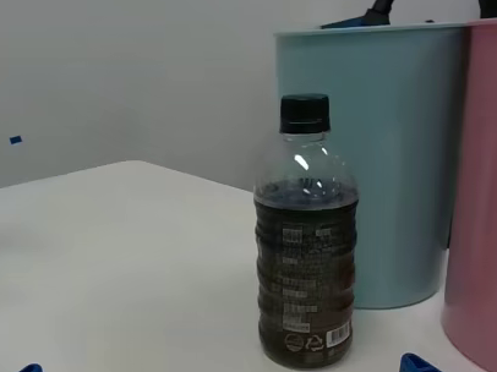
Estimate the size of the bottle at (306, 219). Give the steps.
Actual size ≈ 18.0 cm
Endpoints: (306, 96), (306, 367)
Size in the image = 367 − 96 = 271 px
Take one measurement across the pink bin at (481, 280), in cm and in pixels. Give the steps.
Actual size ≈ 22.2 cm
Endpoints: (480, 21), (480, 365)
Size in the image = 365 − 21 = 344 px
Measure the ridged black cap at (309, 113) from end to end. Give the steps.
Actual size ≈ 2.9 cm
Endpoints: (280, 113), (328, 113)
Size in the image = 328 − 280 = 48 px
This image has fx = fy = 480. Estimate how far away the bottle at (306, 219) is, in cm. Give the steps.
Depth = focal length × actual size / size in the image = 480 × 18.0 / 271 = 31.9 cm
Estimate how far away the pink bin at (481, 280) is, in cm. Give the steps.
Depth = focal length × actual size / size in the image = 480 × 22.2 / 344 = 31.0 cm
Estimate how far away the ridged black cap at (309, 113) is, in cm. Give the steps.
Depth = focal length × actual size / size in the image = 480 × 2.9 / 48 = 29.0 cm
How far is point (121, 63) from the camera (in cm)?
146.3
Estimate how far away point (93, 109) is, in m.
1.448
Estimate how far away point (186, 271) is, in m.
0.493
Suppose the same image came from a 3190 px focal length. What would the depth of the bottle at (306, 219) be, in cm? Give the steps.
Depth = focal length × actual size / size in the image = 3190 × 18.0 / 271 = 211.9 cm
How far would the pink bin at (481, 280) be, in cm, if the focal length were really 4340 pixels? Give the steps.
Depth = focal length × actual size / size in the image = 4340 × 22.2 / 344 = 280.1 cm
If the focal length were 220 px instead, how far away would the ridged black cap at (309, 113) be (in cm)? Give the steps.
Depth = focal length × actual size / size in the image = 220 × 2.9 / 48 = 13.3 cm
